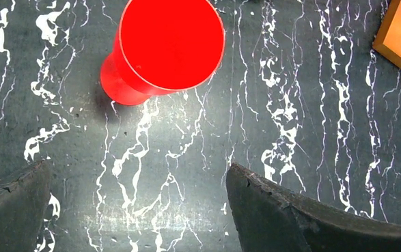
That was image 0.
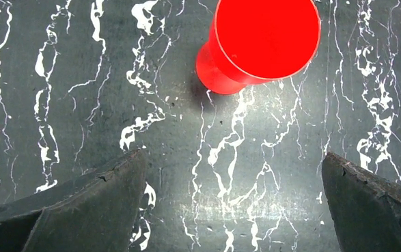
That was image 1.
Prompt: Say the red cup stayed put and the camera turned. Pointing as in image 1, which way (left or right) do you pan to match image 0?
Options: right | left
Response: right

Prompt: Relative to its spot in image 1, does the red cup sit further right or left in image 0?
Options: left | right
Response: left

